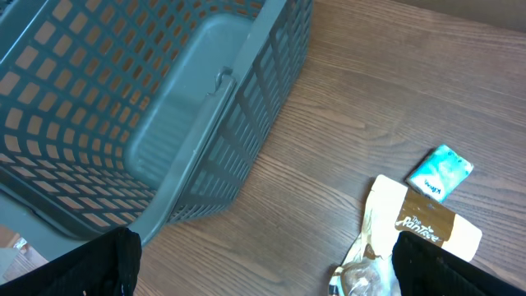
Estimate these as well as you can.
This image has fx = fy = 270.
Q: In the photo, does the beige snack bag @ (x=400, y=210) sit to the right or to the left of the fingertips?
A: right
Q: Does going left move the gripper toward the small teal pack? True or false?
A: False.
